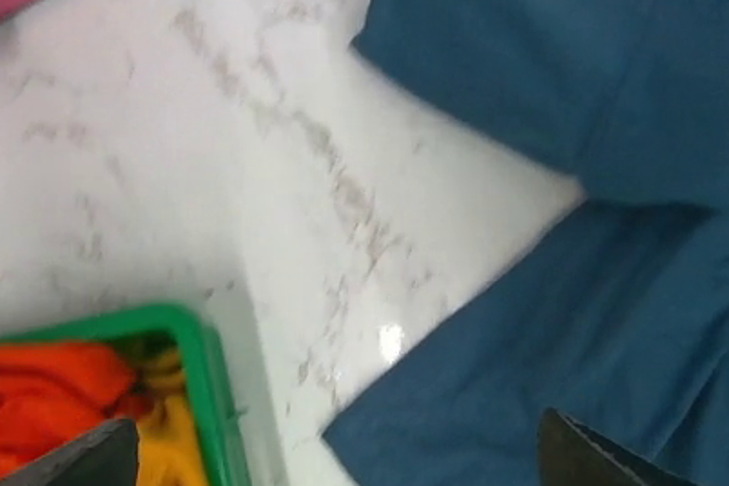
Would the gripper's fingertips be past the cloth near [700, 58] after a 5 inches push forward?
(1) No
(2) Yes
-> 1
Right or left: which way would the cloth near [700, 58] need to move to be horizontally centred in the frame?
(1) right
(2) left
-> 2
